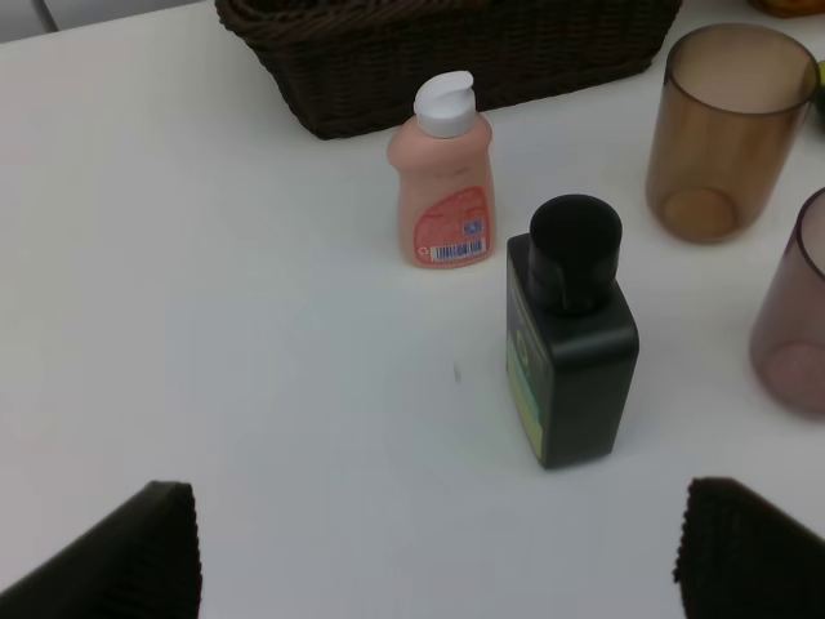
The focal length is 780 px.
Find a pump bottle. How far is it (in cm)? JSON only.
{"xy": [445, 181], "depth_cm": 39.8}
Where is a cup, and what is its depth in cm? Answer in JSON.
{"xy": [727, 129], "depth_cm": 36.5}
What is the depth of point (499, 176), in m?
0.49
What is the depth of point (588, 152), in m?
0.50
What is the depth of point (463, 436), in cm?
39.2
